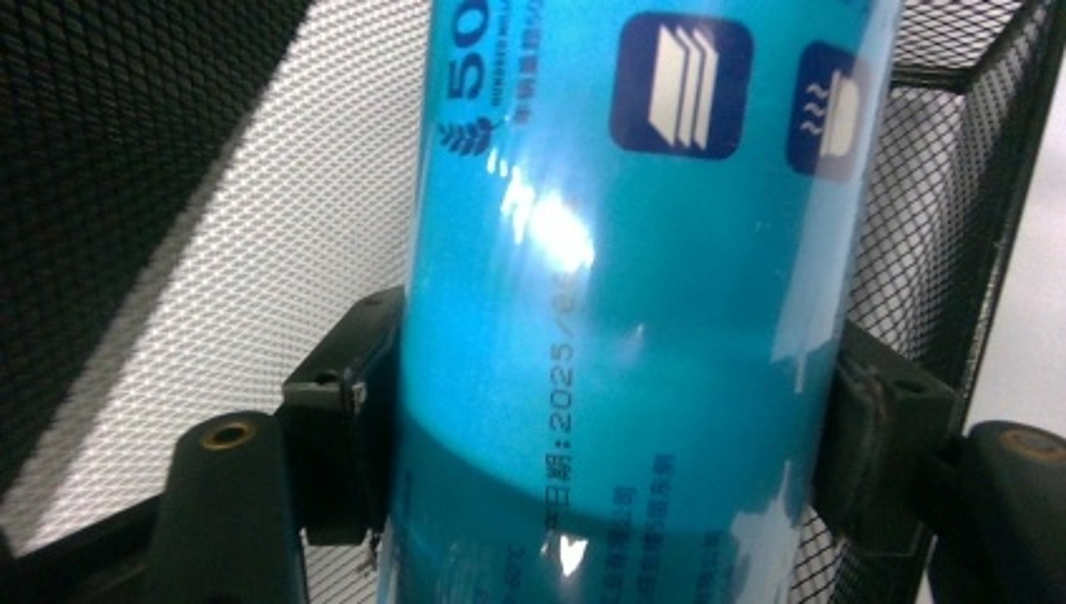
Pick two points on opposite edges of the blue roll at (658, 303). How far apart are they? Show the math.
Physical size ≈ 5.8 cm
Opposite edges: (409, 274), (841, 326)
Apparent size = √((841 − 409)² + (326 − 274)²) = 435 px
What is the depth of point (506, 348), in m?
0.064
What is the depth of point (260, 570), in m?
0.049
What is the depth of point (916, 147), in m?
0.158
